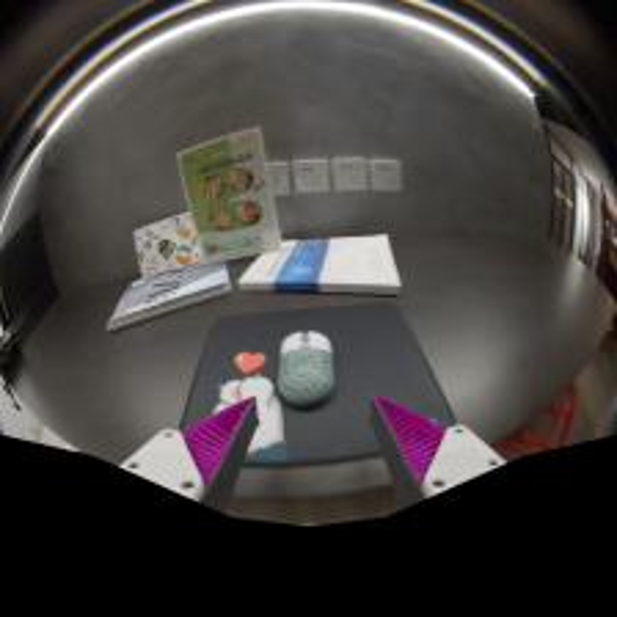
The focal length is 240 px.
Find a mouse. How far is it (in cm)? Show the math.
Pixel: (307, 378)
Edges: (279, 369), (331, 369)
Span in pixels = 331 − 279 = 52 px
Real span ≈ 5.6 cm
Depth = focal length × real span / span in pixels = 240 × 5.6 / 52 = 25.8 cm
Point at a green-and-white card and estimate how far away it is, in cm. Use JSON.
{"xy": [227, 180], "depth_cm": 47.6}
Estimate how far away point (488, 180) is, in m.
0.551
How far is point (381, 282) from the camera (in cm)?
40.5
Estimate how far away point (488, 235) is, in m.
0.663
